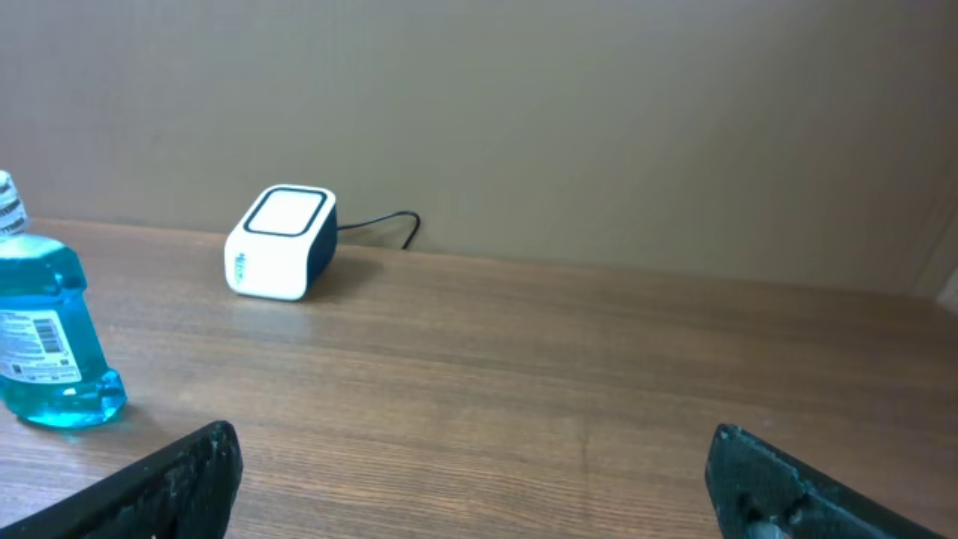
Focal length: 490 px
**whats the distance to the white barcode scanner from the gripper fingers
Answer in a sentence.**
The straight-line distance between the gripper tips and the white barcode scanner is 449mm.

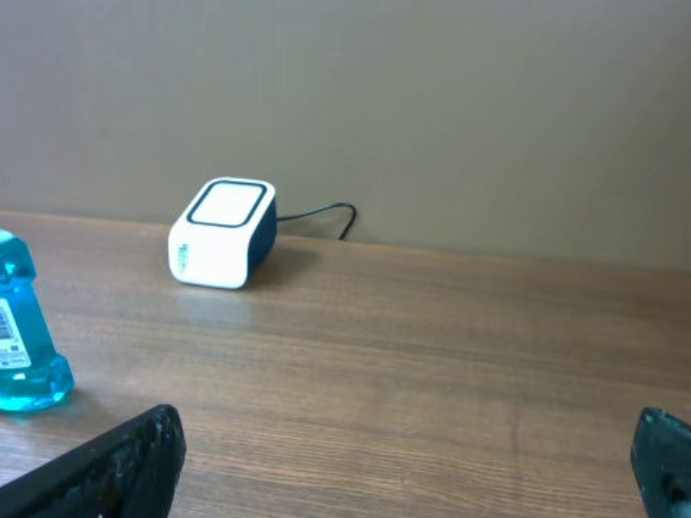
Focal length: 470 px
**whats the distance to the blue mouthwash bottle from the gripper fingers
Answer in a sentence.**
The straight-line distance between the gripper tips and the blue mouthwash bottle is 358mm.

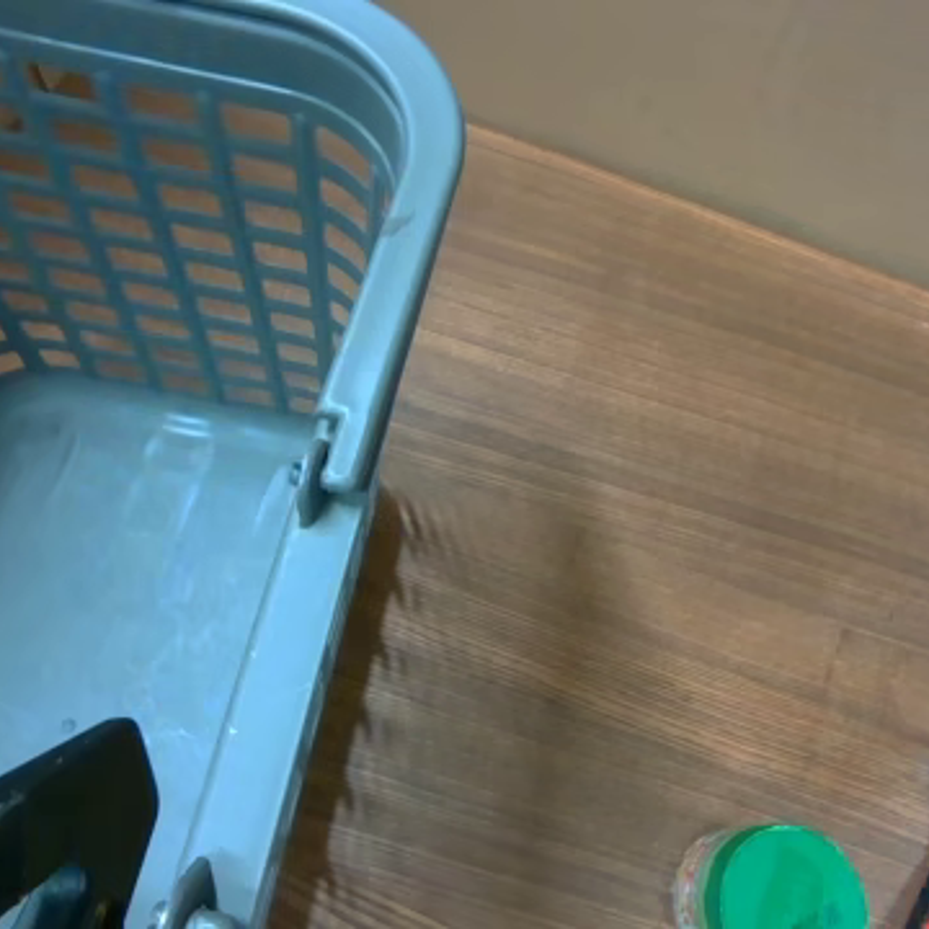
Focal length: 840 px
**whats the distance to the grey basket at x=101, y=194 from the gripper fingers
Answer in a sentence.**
The straight-line distance between the gripper tips and the grey basket is 338mm.

